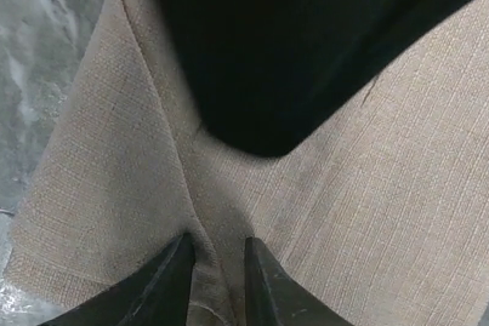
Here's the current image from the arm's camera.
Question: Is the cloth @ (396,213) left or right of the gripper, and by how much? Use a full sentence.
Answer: The arm's lateral step to align the jaws with the cloth @ (396,213) is 6.1 cm right.

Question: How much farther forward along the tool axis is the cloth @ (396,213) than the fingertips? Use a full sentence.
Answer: The cloth @ (396,213) lies ahead of the gripper tips, along the gripper axis, by 1.6 cm.

